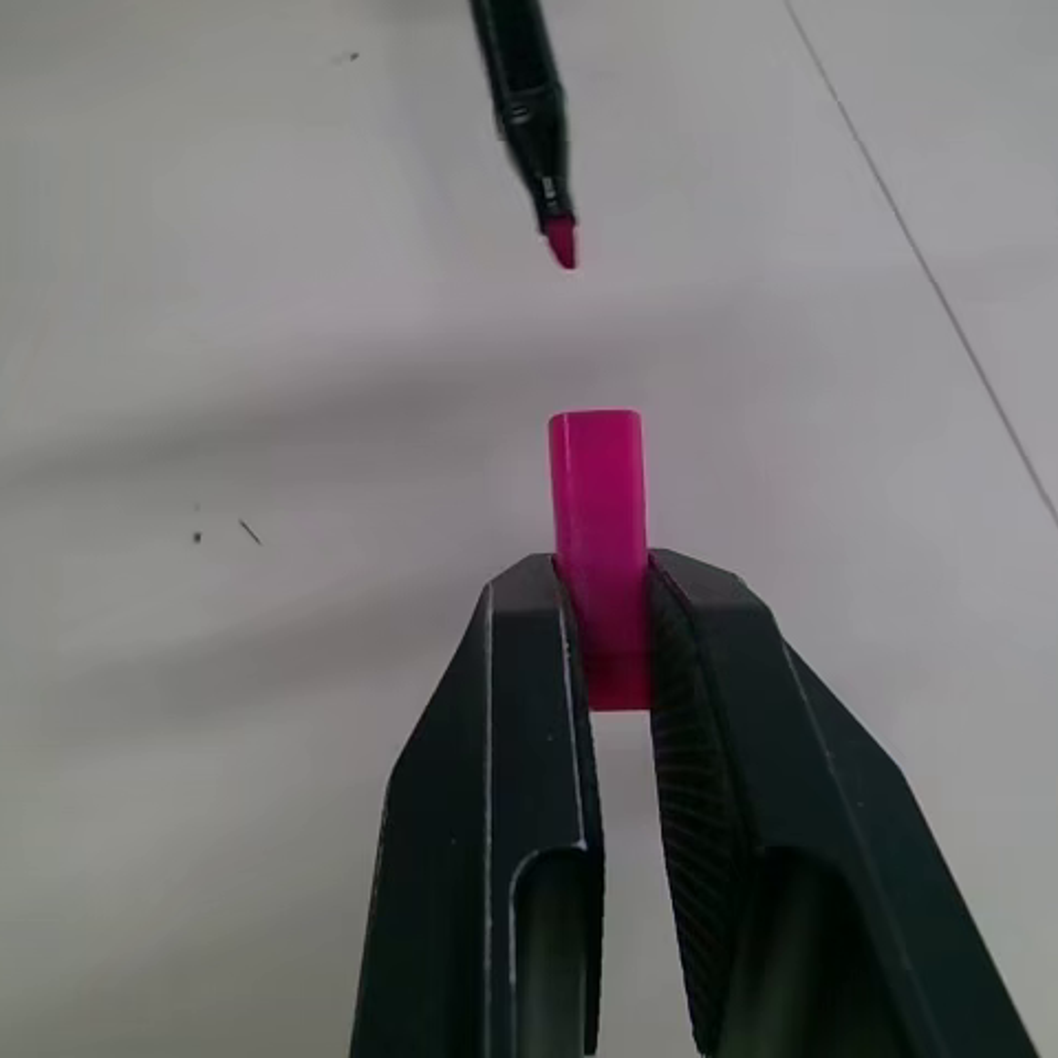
[INFO] estimated depth of the bright pink cap at [598, 450]: 0.094 m.
[INFO] max dimension of the bright pink cap at [598, 450]: 0.032 m.
